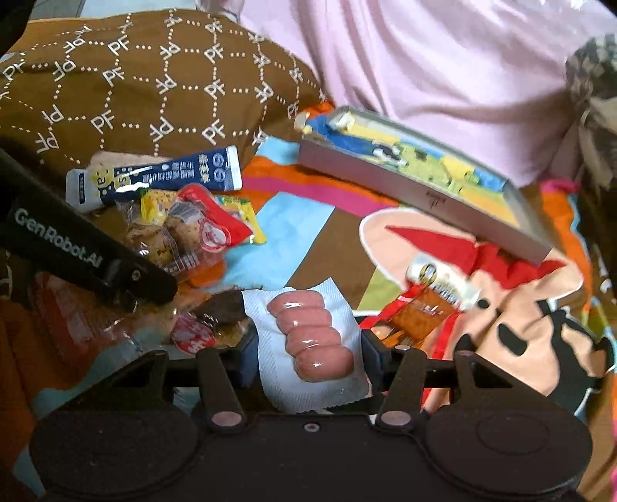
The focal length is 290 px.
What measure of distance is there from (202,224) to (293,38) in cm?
50.2

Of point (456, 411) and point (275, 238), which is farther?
point (275, 238)

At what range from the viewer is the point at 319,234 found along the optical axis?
0.270 meters

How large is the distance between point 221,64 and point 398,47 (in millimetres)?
333

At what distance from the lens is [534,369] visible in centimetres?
17.8

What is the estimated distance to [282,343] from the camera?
0.449 ft

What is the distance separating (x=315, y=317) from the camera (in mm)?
144

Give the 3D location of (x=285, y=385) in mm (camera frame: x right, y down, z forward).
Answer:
(-12, 55, 124)

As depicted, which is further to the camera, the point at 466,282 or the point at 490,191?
the point at 490,191

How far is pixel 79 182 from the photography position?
18.4 centimetres

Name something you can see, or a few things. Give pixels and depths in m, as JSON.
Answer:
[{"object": "red tofu packet", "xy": [428, 304], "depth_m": 0.251}, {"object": "sausage pack", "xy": [308, 340], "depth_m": 0.134}]

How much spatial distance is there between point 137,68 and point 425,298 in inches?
17.51

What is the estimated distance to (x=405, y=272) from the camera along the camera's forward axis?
0.904 ft

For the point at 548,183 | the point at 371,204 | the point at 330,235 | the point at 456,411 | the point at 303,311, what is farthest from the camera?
the point at 548,183

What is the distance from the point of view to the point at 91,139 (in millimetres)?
227

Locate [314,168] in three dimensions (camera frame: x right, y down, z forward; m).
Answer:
(0.003, -0.114, 0.325)

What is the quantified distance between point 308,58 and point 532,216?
48.4cm

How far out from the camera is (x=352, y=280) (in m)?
0.259
